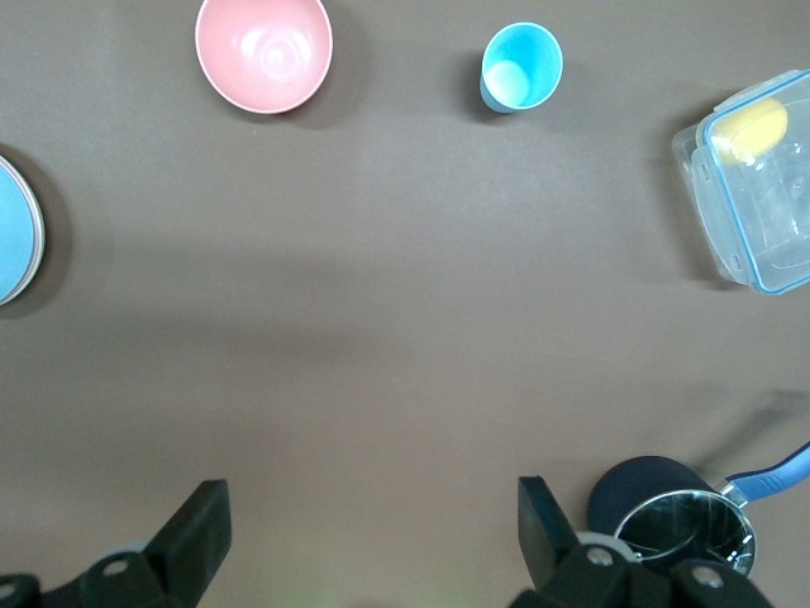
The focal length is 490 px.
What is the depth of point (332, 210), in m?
0.566
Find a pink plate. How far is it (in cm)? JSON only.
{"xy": [262, 50], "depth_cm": 52.2}
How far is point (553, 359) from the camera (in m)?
0.601
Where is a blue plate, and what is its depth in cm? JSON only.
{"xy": [20, 215], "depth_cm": 53.6}
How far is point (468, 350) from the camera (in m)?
0.598
